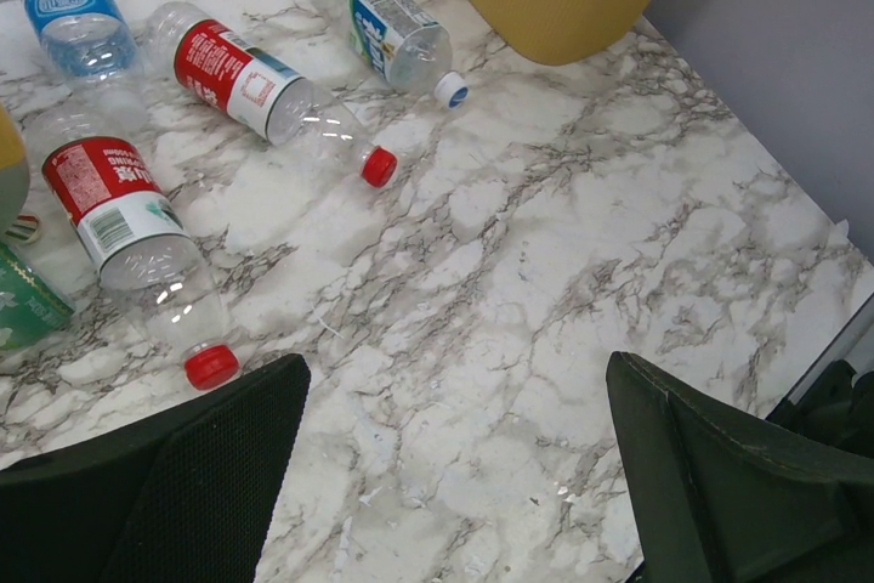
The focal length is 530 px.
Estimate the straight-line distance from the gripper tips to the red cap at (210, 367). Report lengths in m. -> Close to 0.265 m.
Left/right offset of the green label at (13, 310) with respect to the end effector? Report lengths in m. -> 0.280 m left to line up with the green label at (13, 310).
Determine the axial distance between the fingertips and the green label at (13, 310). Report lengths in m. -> It's 0.121 m.
